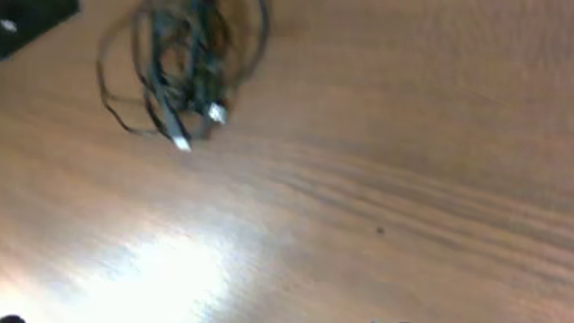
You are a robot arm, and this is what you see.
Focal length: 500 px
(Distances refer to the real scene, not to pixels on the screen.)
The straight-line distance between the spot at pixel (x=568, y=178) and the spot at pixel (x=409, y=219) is 0.090 meters.
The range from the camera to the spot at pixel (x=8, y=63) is 0.627 meters.
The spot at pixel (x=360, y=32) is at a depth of 0.346 meters.
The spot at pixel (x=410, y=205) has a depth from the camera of 0.335 meters.
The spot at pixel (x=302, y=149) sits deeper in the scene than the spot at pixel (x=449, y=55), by 0.060 meters.
